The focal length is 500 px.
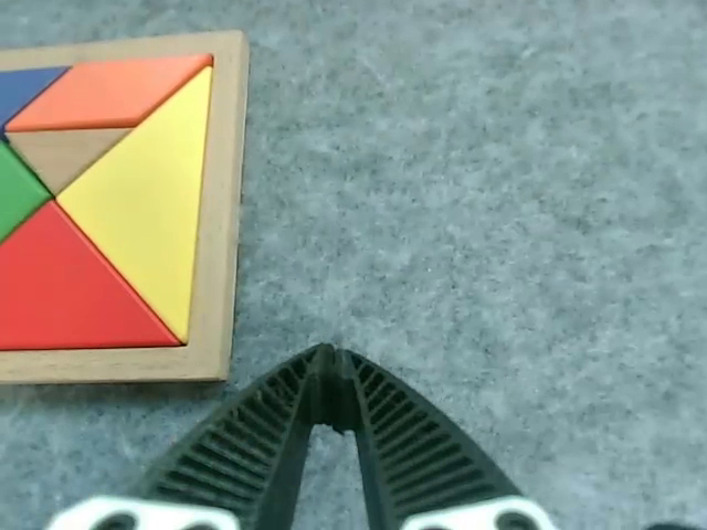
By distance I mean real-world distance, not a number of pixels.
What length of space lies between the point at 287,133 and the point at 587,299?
4.34 inches

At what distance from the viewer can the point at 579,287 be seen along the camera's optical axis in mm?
148

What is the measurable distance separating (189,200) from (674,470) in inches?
6.27

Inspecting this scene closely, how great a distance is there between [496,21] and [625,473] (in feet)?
0.487

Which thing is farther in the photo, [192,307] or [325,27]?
[325,27]

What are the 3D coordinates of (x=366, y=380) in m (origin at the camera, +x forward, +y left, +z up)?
(0.117, 0.000, -0.027)

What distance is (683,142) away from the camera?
0.157 m

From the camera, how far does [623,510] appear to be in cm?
13.1

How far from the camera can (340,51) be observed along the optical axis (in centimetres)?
17.8

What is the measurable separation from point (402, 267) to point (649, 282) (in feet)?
0.236

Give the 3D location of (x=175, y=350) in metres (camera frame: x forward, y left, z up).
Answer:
(0.146, 0.056, -0.025)

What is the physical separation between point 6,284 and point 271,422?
11.1cm

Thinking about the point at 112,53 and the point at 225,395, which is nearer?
the point at 225,395

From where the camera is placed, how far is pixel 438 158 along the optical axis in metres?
0.162

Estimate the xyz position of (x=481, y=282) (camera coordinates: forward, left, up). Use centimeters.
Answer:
(15.1, -3.5, -0.5)

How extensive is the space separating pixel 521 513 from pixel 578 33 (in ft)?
0.518

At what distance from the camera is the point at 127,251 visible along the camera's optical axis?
15.5 cm

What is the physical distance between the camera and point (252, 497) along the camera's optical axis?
8.1cm

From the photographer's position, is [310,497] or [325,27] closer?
[310,497]

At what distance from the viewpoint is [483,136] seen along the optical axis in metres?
0.163

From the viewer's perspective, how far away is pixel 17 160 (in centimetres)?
16.8
